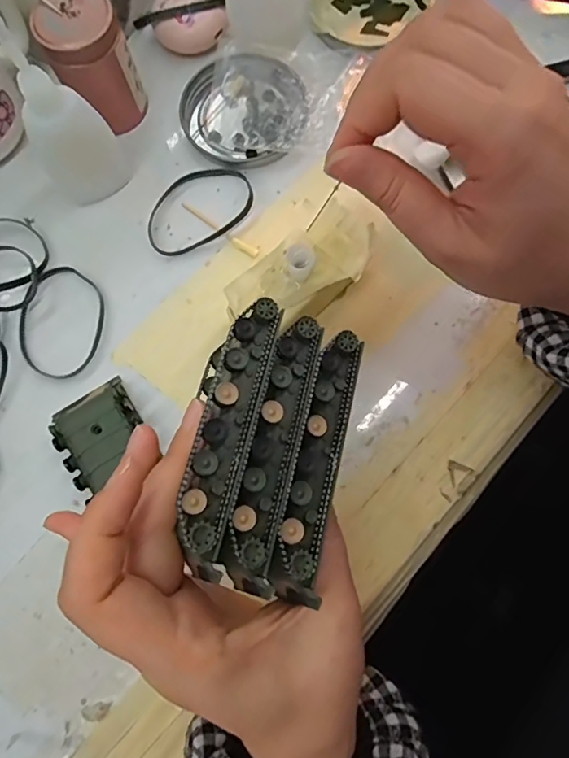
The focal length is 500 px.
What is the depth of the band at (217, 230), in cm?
30.7
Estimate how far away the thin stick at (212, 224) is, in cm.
30.3
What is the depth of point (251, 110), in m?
0.31
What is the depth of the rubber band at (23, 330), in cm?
29.2
